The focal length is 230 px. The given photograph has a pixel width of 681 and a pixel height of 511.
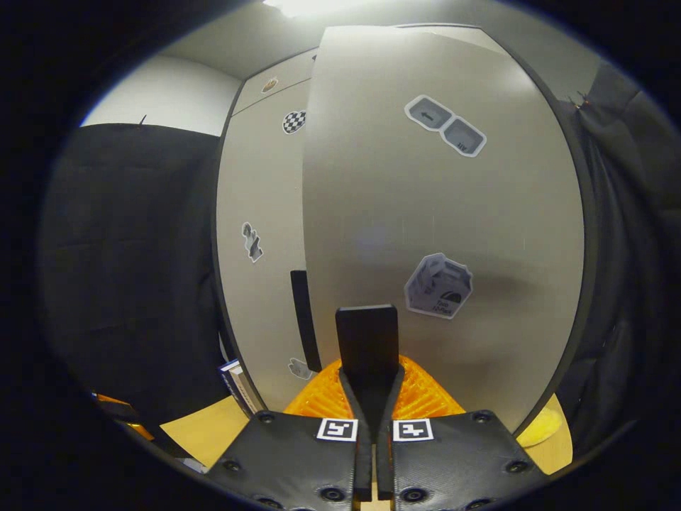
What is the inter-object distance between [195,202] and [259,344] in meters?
1.018

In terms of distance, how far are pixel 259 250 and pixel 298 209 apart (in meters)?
0.094

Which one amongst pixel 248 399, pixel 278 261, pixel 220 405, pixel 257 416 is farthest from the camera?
pixel 220 405

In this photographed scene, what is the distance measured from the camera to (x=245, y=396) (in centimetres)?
51.3

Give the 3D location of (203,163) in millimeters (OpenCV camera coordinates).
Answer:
(-764, -556, 980)

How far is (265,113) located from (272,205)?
0.660 feet

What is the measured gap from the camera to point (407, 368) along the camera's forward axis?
0.112 metres

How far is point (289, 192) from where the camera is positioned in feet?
0.897

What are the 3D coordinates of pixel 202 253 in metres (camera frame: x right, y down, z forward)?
(-0.694, -0.014, 0.987)

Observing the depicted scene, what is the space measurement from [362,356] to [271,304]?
0.224 m

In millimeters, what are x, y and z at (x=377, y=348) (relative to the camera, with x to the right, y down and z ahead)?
(19, 59, 115)

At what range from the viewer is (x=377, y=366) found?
0.113 m

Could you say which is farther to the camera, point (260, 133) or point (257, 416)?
point (260, 133)

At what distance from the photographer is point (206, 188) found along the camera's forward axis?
987mm

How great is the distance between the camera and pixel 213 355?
1.010 m

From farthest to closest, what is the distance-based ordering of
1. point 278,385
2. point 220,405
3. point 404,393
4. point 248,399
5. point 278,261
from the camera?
point 220,405
point 248,399
point 278,385
point 278,261
point 404,393

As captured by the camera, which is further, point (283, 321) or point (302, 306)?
point (283, 321)

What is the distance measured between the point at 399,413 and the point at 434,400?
1.8 centimetres

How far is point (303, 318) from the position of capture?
239 millimetres

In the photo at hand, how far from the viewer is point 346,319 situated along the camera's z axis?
119 mm

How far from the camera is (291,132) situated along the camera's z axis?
27.2 centimetres

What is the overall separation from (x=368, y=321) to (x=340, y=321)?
0.050 feet

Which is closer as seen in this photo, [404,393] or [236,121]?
[404,393]
